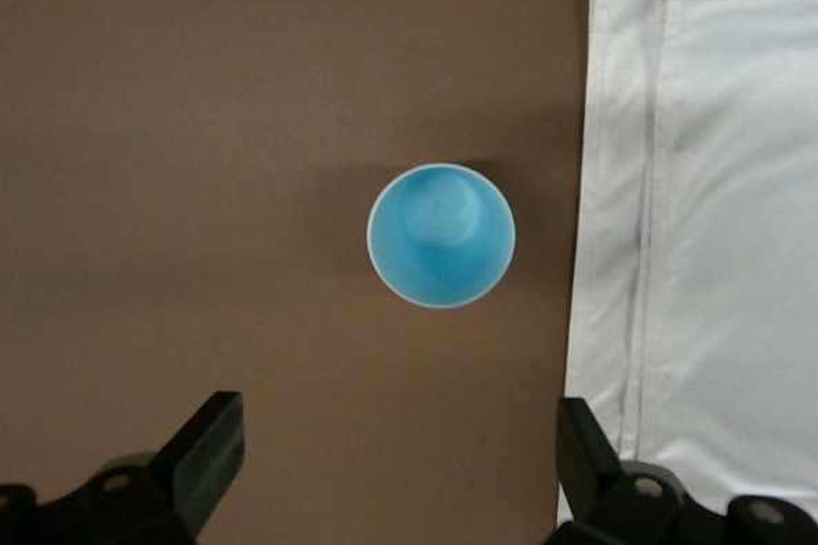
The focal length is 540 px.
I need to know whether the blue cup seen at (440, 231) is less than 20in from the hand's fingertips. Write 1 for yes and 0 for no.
1
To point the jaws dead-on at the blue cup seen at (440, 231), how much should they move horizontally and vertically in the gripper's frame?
right 0.6in, up 1.5in
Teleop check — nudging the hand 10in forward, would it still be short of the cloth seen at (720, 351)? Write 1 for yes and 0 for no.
0
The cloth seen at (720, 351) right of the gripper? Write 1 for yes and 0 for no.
1
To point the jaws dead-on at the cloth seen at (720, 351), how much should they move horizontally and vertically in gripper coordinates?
right 8.2in, down 1.9in
